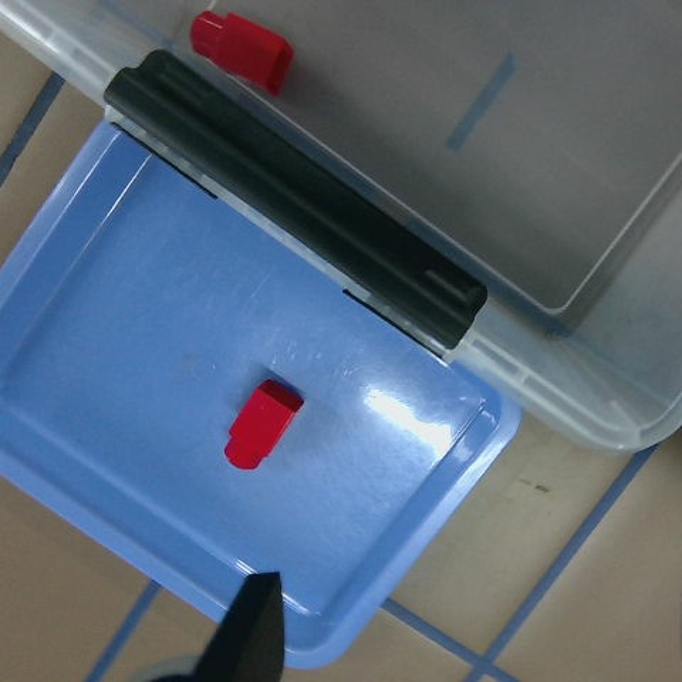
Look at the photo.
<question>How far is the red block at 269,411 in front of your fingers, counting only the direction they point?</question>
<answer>The axial distance from the jaws to the red block at 269,411 is 11.0 in.</answer>
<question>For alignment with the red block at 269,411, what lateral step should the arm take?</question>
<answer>The lateral offset of the red block at 269,411 from the gripper fingertips is 4.9 in to the left.</answer>
